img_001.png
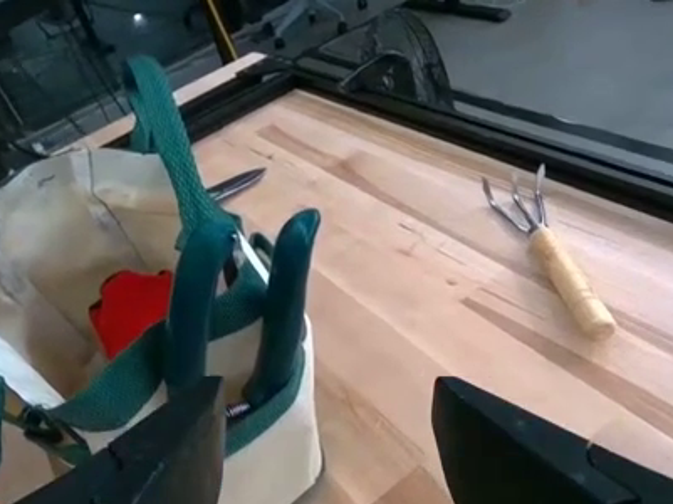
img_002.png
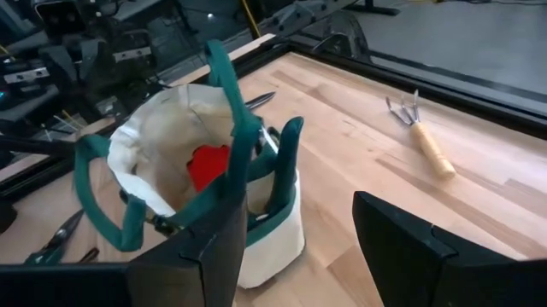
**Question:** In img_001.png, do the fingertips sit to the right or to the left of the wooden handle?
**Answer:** left

